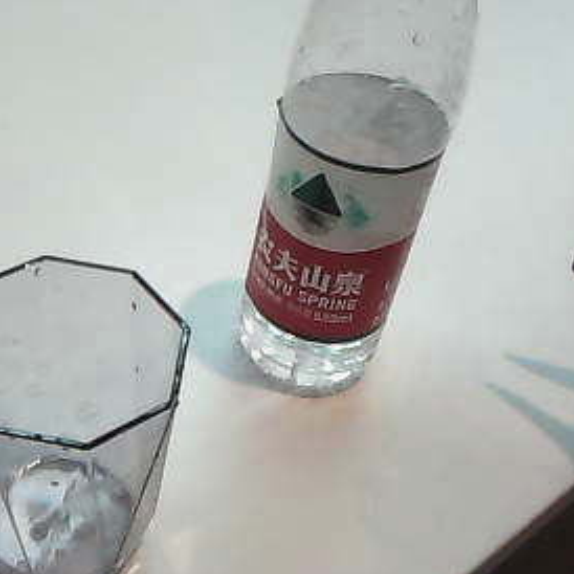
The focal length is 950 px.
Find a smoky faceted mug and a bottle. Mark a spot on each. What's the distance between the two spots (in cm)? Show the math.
Smoky faceted mug: pixel (53, 363), depth: about 33.7 cm
Bottle: pixel (378, 72), depth: about 32.0 cm
Difference across the image: about 14.9 cm
Depth difference = 33.7 - 32.0 = 1.7 cm
Total distance = sqrt(difference across the image^2 + depth difference^2) = sqrt(14.9^2 + 1.7^2) = 15.0 cm
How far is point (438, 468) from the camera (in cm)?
39.9
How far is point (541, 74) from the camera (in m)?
0.65
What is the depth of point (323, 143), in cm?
33.9
